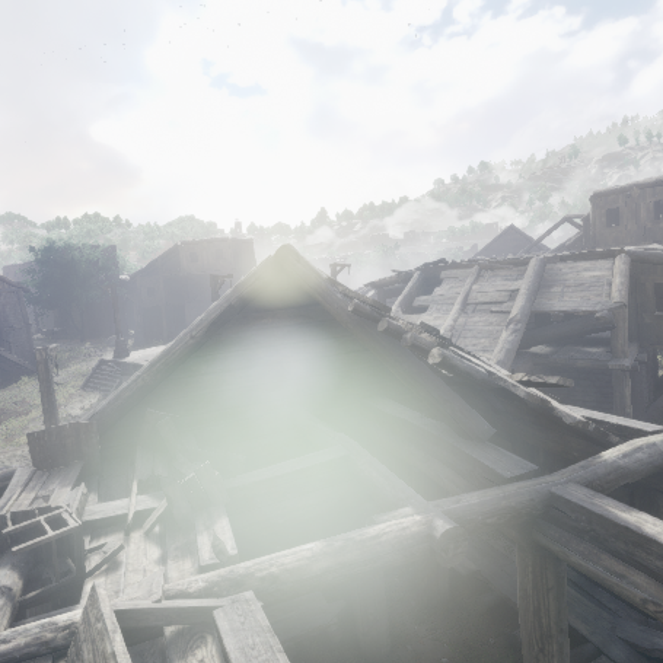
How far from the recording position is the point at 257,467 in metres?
9.09

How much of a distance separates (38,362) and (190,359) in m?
5.69

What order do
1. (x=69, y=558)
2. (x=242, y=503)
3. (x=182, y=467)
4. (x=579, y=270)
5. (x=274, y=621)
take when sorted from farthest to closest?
(x=579, y=270) → (x=274, y=621) → (x=182, y=467) → (x=242, y=503) → (x=69, y=558)

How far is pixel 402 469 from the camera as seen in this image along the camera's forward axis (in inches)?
427

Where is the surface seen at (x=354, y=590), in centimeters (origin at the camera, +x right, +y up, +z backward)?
(31, -400, -747)

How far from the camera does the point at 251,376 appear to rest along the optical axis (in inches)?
351

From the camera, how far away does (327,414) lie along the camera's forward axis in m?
9.73

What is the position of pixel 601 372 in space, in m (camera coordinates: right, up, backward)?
(9.03, -1.35, -17.11)

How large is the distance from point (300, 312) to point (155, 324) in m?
42.7

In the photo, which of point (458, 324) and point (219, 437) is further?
point (458, 324)

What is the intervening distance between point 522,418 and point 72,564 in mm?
7967

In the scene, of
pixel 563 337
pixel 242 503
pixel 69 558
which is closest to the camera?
pixel 69 558

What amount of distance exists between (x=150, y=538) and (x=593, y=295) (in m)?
14.5

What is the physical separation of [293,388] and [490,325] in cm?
874

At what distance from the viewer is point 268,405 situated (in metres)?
9.12

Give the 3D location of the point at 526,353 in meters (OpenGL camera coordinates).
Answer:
(6.36, -0.70, -16.39)

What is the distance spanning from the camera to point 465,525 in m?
5.43

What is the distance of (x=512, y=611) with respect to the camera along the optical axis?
8730 mm

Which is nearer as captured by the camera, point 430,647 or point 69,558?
point 69,558

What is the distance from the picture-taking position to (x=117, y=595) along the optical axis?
438 centimetres

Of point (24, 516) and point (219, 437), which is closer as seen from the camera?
point (24, 516)

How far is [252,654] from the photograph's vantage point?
11.4 feet

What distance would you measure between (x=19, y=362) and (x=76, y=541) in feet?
109
